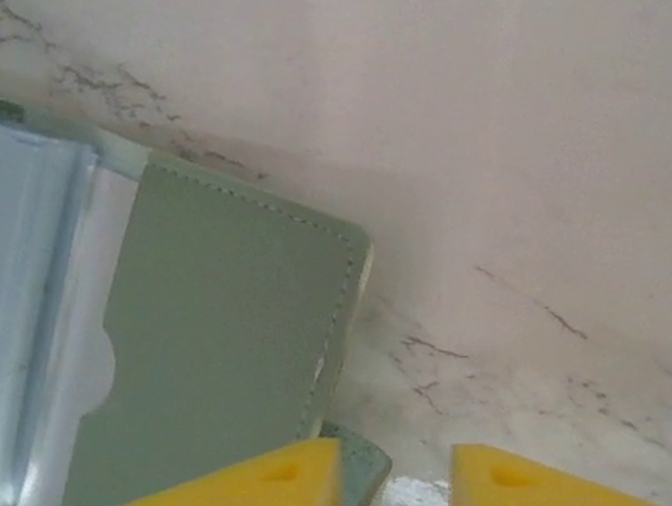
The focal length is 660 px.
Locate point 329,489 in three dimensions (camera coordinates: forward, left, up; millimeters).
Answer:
(79, 1, -27)

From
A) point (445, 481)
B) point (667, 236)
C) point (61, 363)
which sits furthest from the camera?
point (61, 363)

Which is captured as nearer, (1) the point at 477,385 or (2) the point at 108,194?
(1) the point at 477,385

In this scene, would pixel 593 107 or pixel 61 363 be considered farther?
pixel 61 363

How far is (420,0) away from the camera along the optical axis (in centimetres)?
13.0

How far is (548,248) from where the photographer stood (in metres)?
0.126

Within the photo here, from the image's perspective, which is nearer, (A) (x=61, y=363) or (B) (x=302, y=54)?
(B) (x=302, y=54)

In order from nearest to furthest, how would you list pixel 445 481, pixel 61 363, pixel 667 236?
pixel 667 236
pixel 445 481
pixel 61 363

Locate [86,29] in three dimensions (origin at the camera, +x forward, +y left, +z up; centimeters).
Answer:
(16.2, 6.0, 5.4)

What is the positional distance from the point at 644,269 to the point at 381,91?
0.205ft

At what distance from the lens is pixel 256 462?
0.276 ft

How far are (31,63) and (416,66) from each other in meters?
0.100

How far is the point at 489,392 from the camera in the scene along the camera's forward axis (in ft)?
0.440

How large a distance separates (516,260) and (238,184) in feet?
0.201

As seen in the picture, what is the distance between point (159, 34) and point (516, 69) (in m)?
0.083

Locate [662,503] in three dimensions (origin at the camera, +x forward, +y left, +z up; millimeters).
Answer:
(124, -62, -48)

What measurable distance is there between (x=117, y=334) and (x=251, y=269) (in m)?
0.038

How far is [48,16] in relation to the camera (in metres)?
0.166

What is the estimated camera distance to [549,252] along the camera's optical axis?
0.126 metres

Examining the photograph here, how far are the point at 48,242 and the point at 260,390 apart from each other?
62mm

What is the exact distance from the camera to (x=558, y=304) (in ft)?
0.416

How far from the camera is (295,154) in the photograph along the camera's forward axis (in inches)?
5.69

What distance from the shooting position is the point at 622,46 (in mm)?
117
